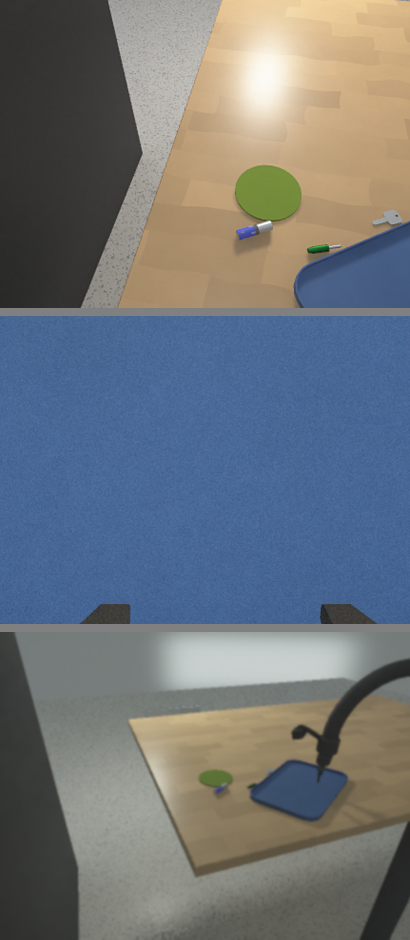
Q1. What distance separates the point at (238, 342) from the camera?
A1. 14.1cm

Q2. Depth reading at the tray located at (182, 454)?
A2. 14.9cm

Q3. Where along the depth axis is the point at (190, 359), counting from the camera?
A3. 14.2cm

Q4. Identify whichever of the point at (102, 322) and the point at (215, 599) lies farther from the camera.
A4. The point at (215, 599)

